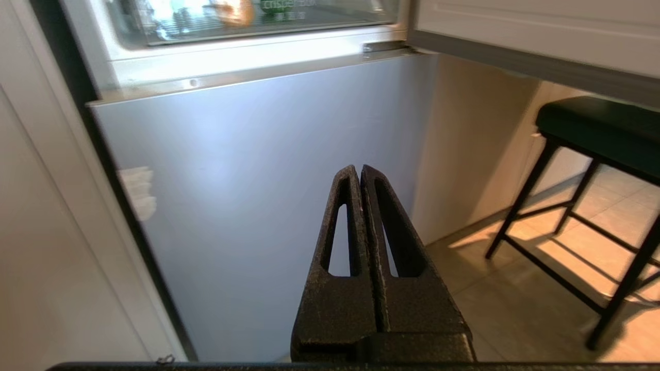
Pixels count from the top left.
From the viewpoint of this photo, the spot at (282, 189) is 65.5 cm away.
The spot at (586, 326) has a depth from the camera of 105.1 cm.
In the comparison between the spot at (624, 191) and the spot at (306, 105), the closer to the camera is the spot at (306, 105).
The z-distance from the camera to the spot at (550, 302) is 112.7 cm.
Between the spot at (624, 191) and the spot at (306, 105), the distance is 188.1 cm.
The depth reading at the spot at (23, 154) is 49.4 cm.
